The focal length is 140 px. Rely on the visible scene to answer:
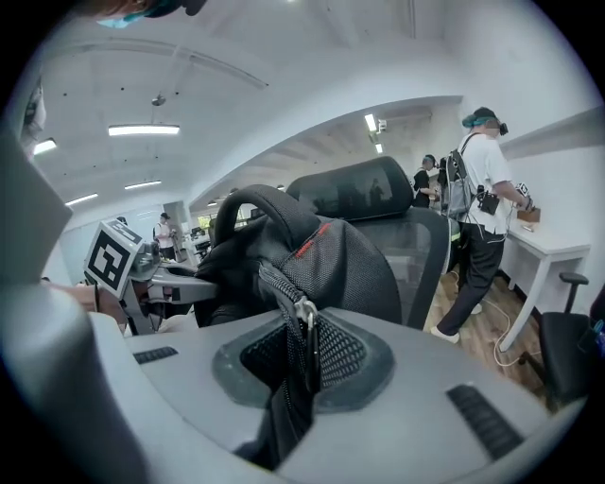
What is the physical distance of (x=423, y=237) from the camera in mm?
298

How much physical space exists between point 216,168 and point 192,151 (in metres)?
1.750

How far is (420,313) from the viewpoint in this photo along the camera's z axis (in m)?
0.305

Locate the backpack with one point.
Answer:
[322, 255]

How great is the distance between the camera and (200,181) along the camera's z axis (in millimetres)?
3893

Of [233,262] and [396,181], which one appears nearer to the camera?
[233,262]

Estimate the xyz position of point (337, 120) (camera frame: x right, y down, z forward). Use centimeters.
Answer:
(41.9, -162.8, 162.9)

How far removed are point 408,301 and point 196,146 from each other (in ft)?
18.749

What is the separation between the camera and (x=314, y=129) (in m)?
1.812

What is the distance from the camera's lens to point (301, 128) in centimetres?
183.6

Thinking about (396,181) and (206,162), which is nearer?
(396,181)

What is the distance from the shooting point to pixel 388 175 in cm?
30.4

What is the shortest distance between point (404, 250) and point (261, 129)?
2.962 metres

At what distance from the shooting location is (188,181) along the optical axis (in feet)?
14.318

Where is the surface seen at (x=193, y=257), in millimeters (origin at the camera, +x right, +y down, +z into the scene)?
(-2946, 515, 3119)

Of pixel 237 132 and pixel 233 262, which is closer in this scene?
pixel 233 262

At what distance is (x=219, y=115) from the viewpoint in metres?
2.485

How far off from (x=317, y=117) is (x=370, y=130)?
7.872 feet
